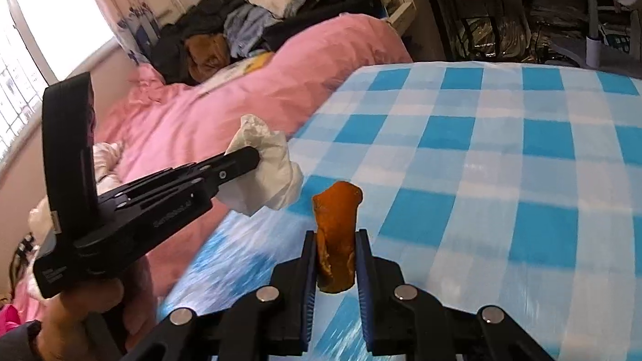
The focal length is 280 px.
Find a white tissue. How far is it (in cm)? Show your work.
Position in the image: (273, 185)
Edge pixels: (243, 214), (281, 131)
Size in the image = √((281 - 243)² + (214 - 131)²) = 91 px
Actual size ≈ 7.0 cm
Depth = focal length · actual size / size in the image = 280 · 7.0 / 91 = 21.5 cm
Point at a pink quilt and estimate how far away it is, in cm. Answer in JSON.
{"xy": [166, 110], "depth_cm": 78.4}
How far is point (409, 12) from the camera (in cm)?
79.2
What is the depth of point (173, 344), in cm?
5.1
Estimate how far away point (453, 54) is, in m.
1.094
